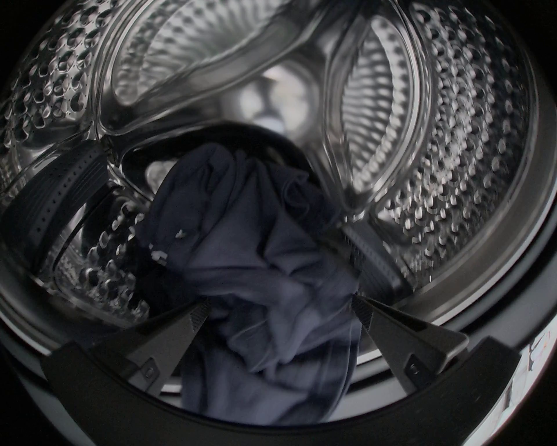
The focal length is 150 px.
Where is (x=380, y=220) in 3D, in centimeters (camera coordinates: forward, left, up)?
(25.4, -19.5, 0.3)

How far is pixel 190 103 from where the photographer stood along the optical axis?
0.113 m

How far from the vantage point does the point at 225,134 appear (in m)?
0.150

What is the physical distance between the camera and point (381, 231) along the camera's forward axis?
0.241m

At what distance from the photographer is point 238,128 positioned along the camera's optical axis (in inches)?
5.75

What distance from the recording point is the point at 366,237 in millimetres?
224

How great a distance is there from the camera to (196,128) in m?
0.137

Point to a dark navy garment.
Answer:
(261, 256)

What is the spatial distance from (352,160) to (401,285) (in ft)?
0.641

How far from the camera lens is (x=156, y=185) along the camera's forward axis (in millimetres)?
188

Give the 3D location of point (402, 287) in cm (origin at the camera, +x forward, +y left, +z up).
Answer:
(15.4, -16.5, -8.6)

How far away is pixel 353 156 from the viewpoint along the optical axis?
208 millimetres
